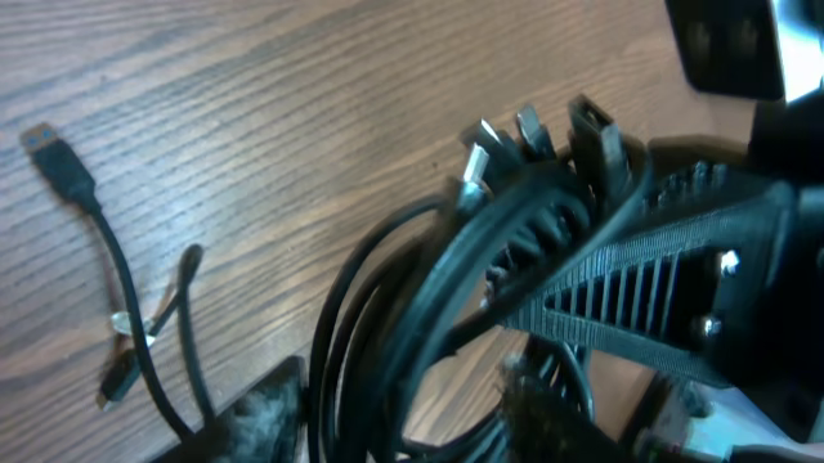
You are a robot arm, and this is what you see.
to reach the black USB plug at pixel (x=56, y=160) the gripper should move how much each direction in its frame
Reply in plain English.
Should be 16.3 centimeters left, 1.8 centimeters up and 11.4 centimeters forward.
